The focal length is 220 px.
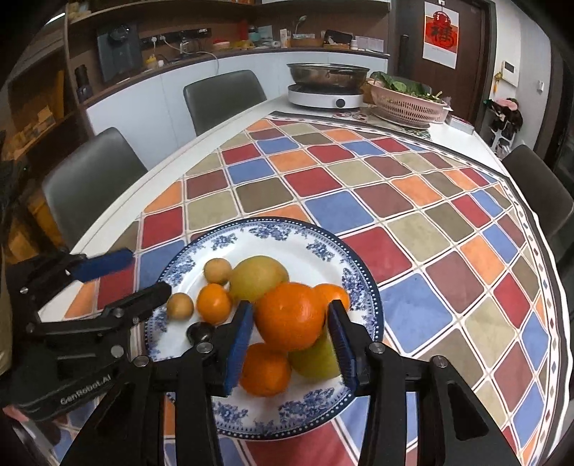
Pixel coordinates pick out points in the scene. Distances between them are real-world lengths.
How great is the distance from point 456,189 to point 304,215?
0.982 feet

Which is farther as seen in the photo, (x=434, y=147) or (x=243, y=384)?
(x=434, y=147)

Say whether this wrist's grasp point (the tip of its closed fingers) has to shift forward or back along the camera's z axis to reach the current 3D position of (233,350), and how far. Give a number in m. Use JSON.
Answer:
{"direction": "back", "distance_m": 0.050}

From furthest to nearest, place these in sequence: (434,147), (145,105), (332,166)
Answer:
(145,105), (434,147), (332,166)

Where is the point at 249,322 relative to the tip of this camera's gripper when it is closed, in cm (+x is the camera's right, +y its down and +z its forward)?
(-2.2, 0.2, -2.1)

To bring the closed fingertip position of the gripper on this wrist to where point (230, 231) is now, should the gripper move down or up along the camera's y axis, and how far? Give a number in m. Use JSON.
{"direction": "up", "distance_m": 0.054}

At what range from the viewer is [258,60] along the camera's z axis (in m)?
1.141

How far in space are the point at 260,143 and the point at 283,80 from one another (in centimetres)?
159.2

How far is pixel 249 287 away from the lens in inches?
6.49

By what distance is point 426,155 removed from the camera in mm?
394

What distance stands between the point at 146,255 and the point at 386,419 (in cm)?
29.4

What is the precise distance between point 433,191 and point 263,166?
29.2 centimetres

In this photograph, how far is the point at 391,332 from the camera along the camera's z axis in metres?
0.174

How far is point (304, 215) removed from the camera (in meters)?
0.273

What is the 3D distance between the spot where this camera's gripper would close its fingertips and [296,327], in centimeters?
3.0

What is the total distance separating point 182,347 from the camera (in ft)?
0.542

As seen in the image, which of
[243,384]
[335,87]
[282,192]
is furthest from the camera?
[335,87]

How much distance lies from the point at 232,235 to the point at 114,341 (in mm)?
176

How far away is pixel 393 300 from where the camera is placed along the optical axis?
0.634 ft

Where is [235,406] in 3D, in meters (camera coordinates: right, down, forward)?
(-0.042, 0.121, 0.132)

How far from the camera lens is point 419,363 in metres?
0.071

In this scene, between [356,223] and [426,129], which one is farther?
[426,129]

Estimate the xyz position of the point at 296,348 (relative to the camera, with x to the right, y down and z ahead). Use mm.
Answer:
(3, 52, 106)

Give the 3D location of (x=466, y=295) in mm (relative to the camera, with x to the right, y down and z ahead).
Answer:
(198, 54, 187)

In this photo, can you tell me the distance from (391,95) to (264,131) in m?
0.349

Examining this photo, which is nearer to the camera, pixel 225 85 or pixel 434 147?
pixel 434 147

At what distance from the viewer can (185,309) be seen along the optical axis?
0.571 feet
